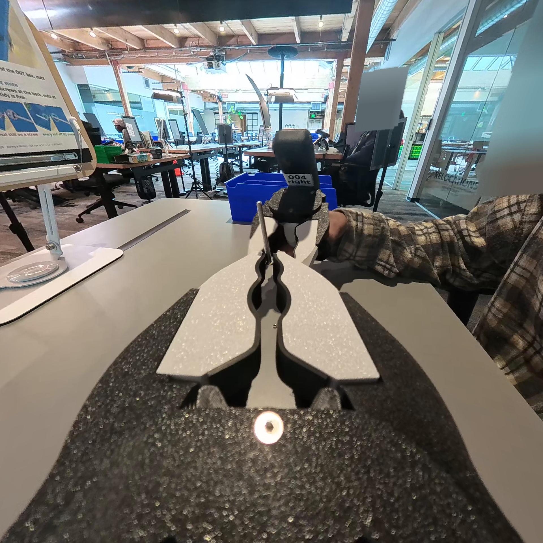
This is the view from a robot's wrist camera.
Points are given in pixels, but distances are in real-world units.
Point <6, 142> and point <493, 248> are 70 cm apart.
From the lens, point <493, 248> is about 35 cm away.
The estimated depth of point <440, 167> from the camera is 346 cm.
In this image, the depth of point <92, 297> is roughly 34 cm.
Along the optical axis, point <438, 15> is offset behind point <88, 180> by 90 cm.
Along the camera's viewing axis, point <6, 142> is 30 cm out.
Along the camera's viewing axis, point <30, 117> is 33 cm out.
